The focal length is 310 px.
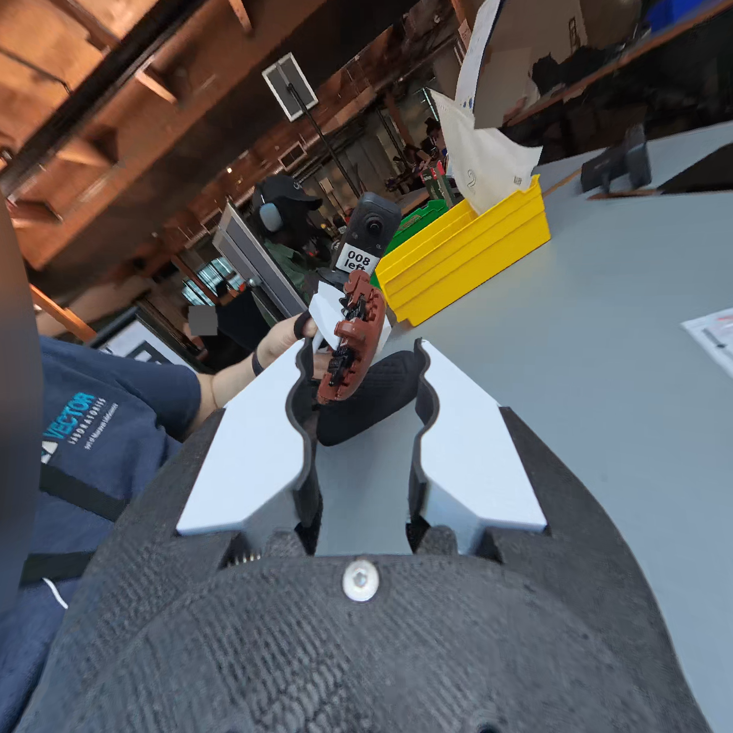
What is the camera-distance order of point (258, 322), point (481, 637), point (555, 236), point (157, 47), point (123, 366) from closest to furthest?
point (481, 637), point (123, 366), point (555, 236), point (258, 322), point (157, 47)

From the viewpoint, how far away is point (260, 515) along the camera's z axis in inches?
2.53

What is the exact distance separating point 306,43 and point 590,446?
221.82 inches

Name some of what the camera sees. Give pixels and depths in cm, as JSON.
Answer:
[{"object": "yellow bin", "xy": [464, 254], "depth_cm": 50.1}, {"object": "white bag", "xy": [484, 159], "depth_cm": 49.4}, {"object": "printed sheet", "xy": [714, 337], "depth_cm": 22.9}]

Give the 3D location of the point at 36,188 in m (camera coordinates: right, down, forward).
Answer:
(-4.280, -2.305, 3.988)

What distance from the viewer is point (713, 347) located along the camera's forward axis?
223mm

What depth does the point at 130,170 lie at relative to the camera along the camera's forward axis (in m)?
4.244

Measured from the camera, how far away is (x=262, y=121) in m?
4.258

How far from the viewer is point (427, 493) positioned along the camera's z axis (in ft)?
0.231

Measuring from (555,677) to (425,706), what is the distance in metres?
0.018

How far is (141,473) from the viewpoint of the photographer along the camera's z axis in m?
0.297

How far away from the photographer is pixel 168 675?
0.041 metres

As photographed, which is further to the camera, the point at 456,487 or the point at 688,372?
the point at 688,372

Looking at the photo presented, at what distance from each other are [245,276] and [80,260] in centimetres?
572.9

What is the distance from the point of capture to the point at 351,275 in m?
0.202

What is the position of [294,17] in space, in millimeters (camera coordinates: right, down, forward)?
(-877, -4275, 3770)

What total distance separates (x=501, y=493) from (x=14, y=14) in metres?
4.469

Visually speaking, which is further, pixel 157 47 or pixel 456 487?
pixel 157 47
